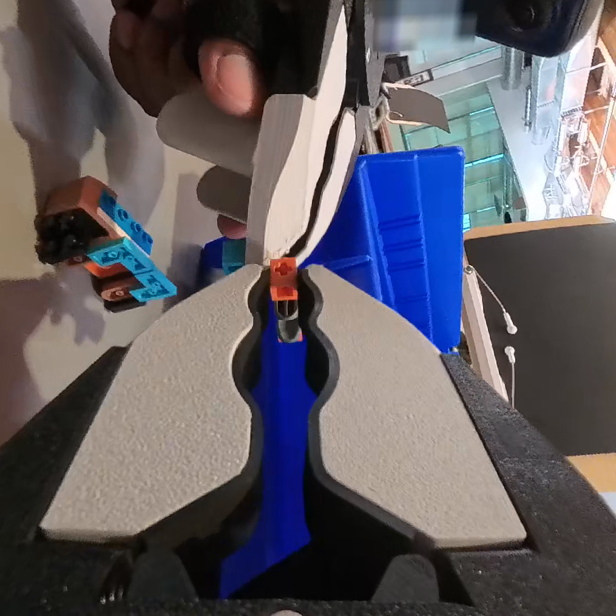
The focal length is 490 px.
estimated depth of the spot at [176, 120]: 6.5 inches
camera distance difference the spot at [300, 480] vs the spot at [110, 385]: 4.2 inches
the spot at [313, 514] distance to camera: 3.1 inches
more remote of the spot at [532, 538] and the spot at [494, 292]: the spot at [494, 292]
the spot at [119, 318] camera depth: 7.9 inches
